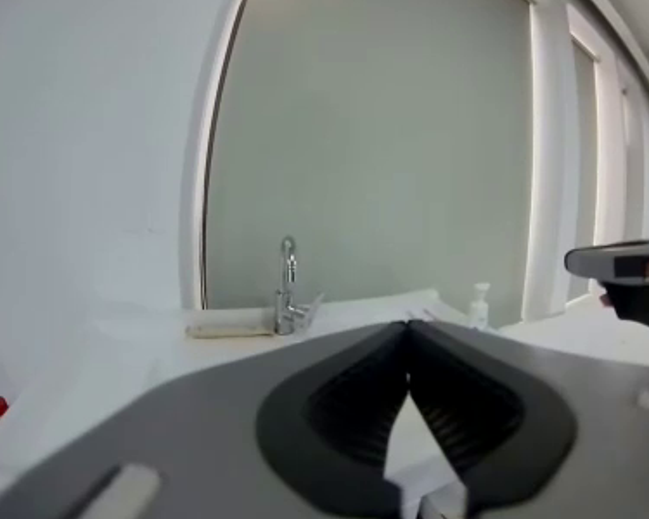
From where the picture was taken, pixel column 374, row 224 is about 91 centimetres away.
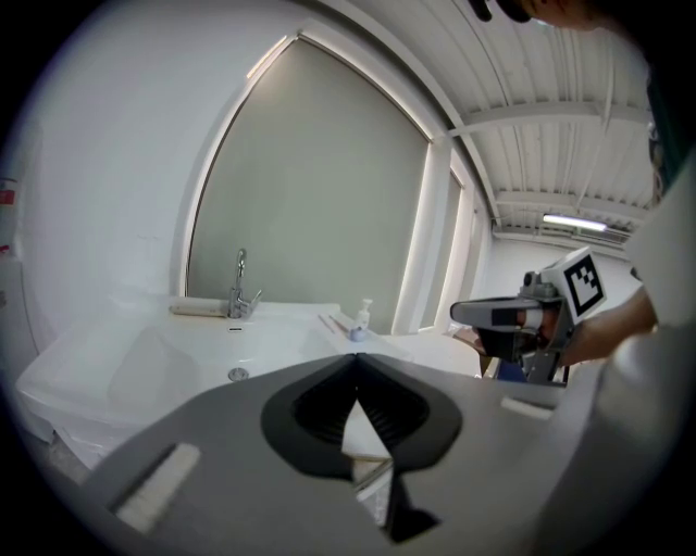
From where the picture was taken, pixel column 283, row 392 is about 6 centimetres away.
